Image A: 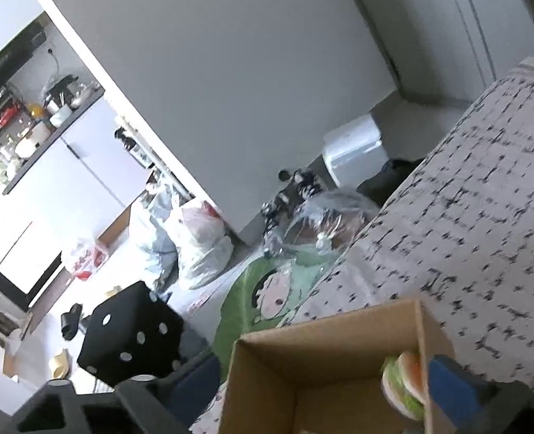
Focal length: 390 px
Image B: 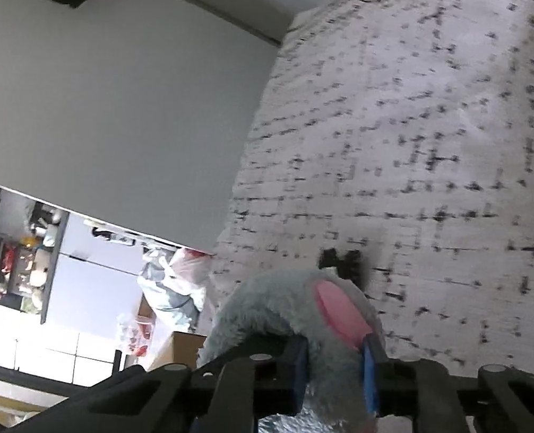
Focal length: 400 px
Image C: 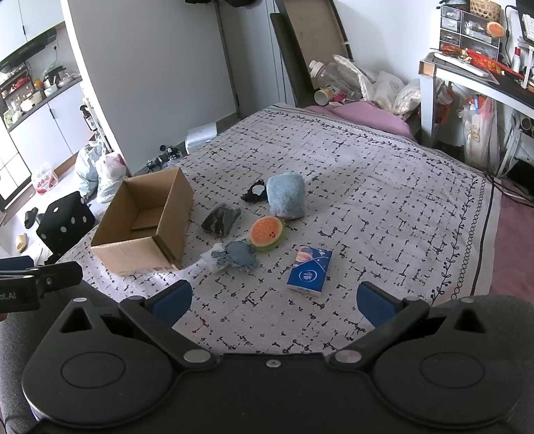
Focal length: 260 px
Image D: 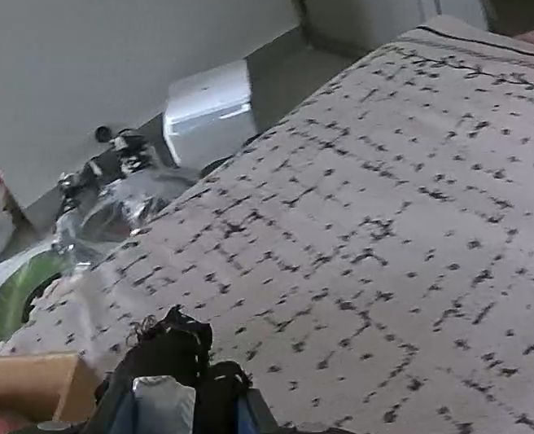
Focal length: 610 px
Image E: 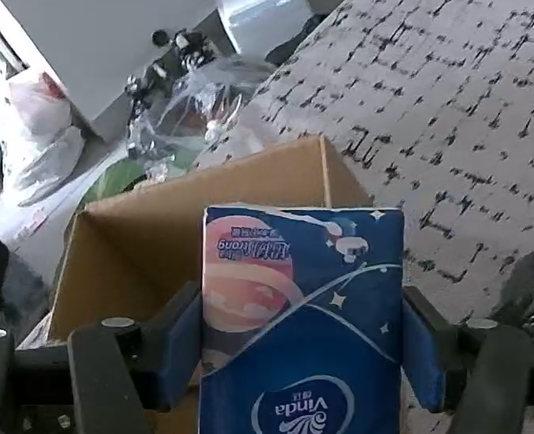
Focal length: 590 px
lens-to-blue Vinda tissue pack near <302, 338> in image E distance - 0.12 m
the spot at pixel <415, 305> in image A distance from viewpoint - 0.23 m
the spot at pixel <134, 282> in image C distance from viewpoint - 0.43 m
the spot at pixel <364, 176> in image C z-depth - 0.52 m
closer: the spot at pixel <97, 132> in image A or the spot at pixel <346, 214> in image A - The spot at pixel <346, 214> in image A
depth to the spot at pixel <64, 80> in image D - 1.31 m
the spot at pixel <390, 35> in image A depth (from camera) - 1.35 m
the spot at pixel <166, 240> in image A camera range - 1.47 m
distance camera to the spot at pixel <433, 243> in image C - 0.37 m
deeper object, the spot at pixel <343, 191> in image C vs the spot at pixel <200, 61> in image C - The spot at pixel <200, 61> in image C
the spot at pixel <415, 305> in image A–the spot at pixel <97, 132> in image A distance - 2.26 m
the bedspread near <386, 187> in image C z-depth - 0.48 m
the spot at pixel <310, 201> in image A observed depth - 1.20 m
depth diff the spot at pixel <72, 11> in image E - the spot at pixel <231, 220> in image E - 1.07 m
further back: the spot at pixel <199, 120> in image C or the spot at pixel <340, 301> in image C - The spot at pixel <199, 120> in image C
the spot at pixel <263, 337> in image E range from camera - 0.12 m
